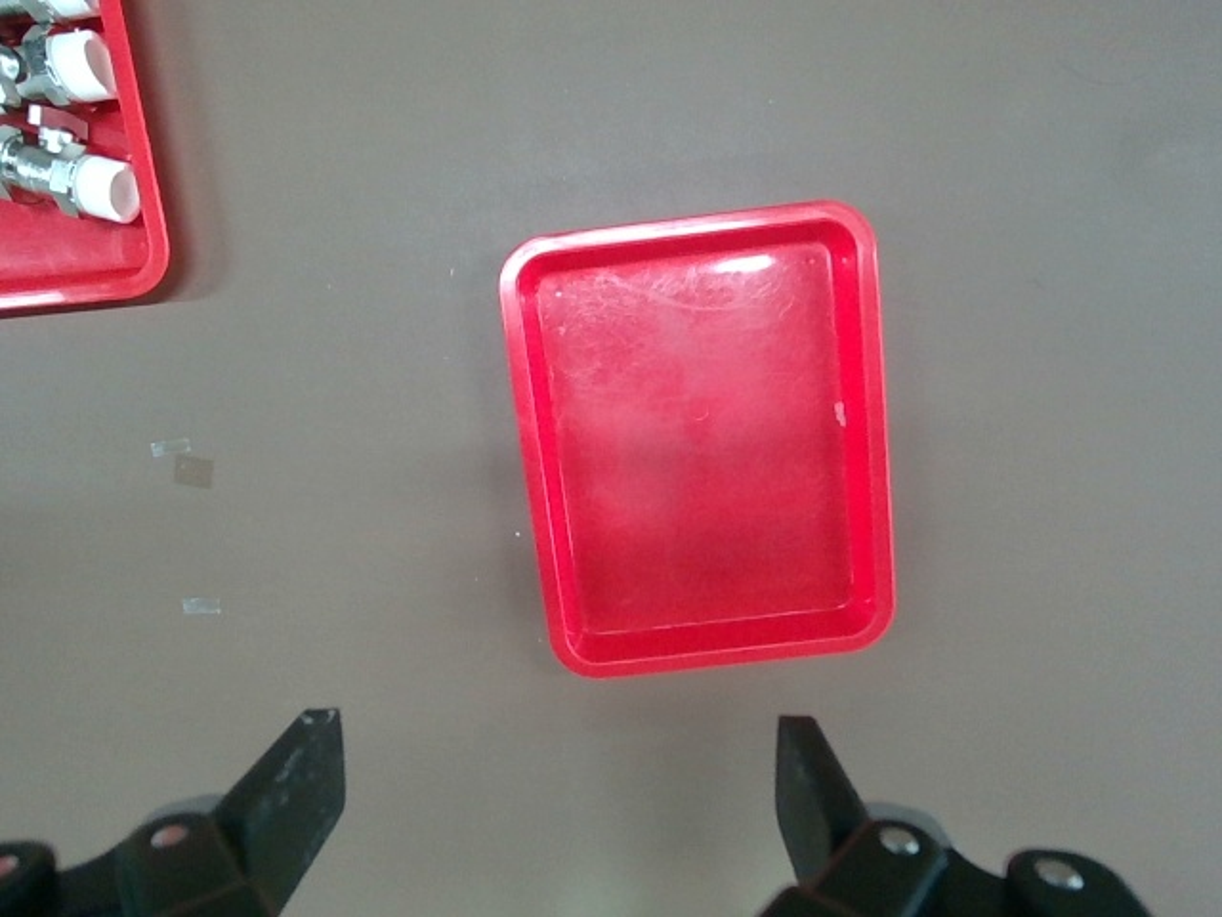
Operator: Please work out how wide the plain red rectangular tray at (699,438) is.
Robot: 26.3 centimetres.
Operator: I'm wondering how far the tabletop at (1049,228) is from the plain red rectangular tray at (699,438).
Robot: 29.4 centimetres.
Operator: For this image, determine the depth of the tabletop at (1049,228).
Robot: 53.0 centimetres.
